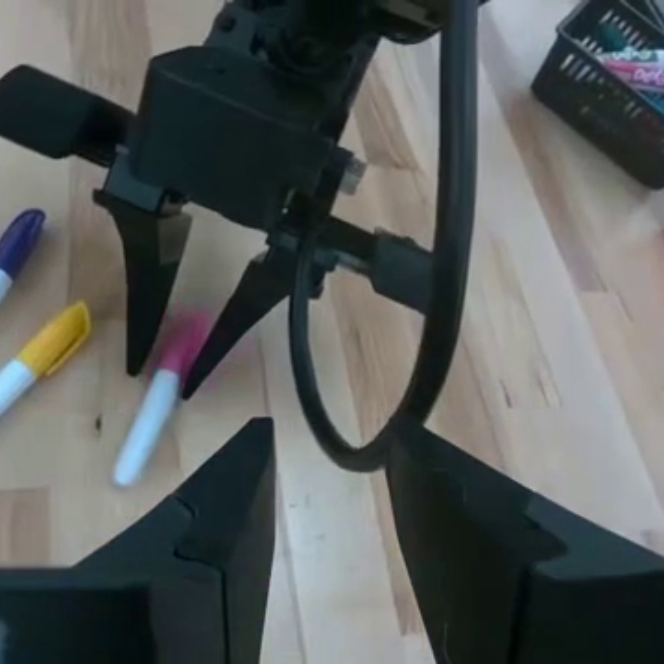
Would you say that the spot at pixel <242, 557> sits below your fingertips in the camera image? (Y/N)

Y.

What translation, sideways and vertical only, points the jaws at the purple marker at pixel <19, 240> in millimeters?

123 mm to the left, 2 mm up.

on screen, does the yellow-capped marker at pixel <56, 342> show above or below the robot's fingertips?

Above.

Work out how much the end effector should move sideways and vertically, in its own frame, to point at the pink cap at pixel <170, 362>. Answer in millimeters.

56 mm to the left, 48 mm down.

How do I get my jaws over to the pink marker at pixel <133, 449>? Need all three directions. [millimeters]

67 mm to the left, 72 mm down, 114 mm forward.

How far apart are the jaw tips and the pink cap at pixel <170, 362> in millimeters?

About 164 mm.

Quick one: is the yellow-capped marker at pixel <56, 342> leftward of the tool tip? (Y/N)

Y.

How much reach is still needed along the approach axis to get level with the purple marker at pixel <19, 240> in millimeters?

About 166 mm.

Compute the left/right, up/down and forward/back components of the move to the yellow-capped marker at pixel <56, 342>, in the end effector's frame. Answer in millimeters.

101 mm to the left, 34 mm down, 135 mm forward.

